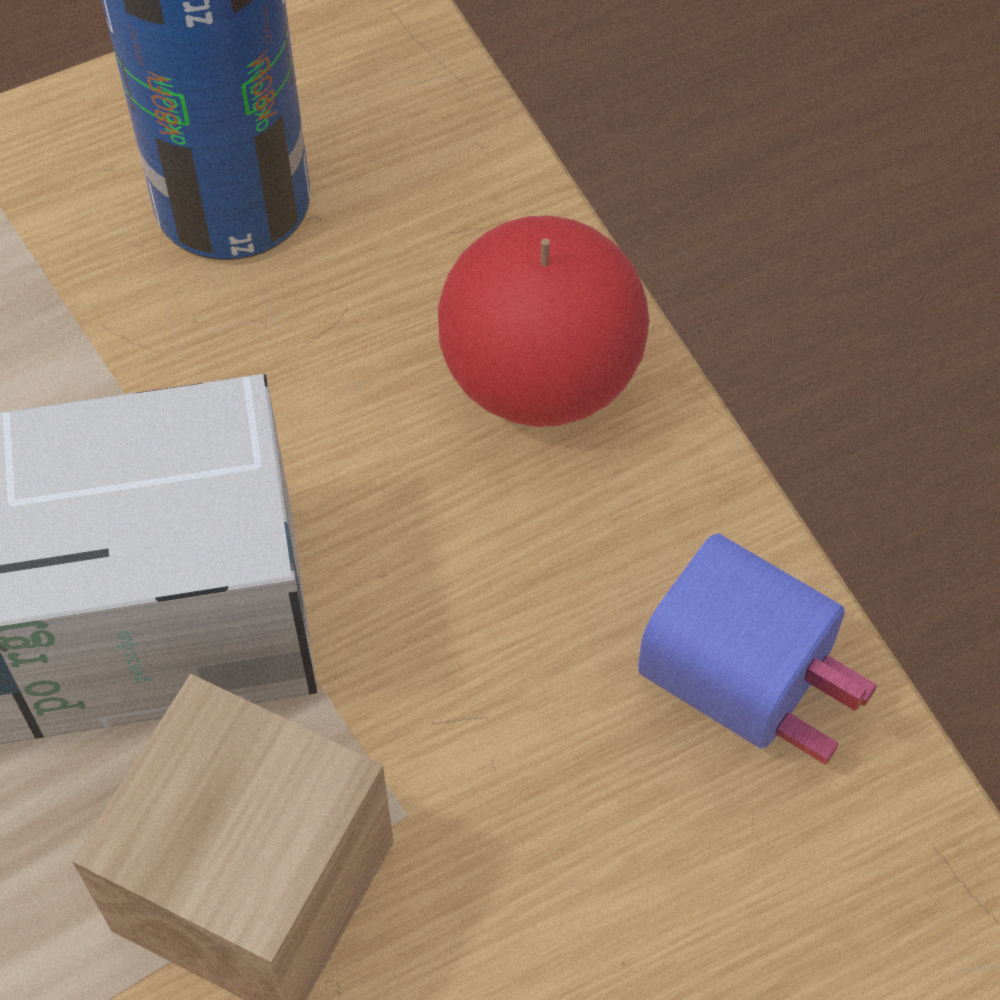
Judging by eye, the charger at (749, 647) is 53.9 cm from the camera.
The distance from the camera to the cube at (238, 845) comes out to 49.1 cm.
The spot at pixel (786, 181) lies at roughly 177.2 cm from the camera.
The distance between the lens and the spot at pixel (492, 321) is 57.6 cm.
